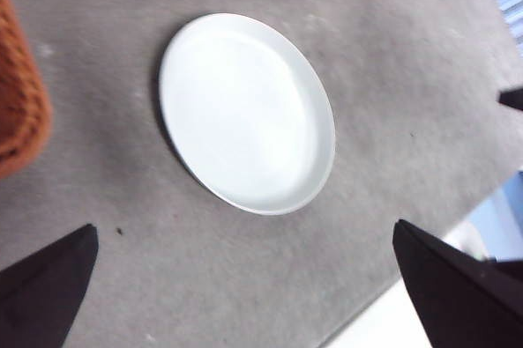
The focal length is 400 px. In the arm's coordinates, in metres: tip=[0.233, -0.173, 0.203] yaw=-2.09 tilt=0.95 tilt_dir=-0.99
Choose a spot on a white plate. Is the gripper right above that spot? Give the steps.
White plate: pixel (244, 110)
Going straight down, the gripper lands at: (100, 288)
Gap right in the image ≈ 0.103 m
Gap up in the image ≈ 0.158 m
Image right, in the arm's axes = (cos(yaw), sin(yaw)) = (cos(-2.09), sin(-2.09)) = (-0.496, -0.868)
Image up, in the arm's axes = (-sin(yaw), cos(yaw)) = (0.868, -0.496)
Move = gap right · image right + gap up · image up = 0.103 · (-0.496, -0.868) + 0.158 · (0.868, -0.496) = (0.086, -0.168) m
New position = tip + move = (0.233, -0.173) + (0.086, -0.168) = (0.319, -0.341) m
Length of the move = √(0.086² + (-0.168)²) = 0.189 m
Lined up (within 0.02 m)? 0.189 ≥ 0.02, so no
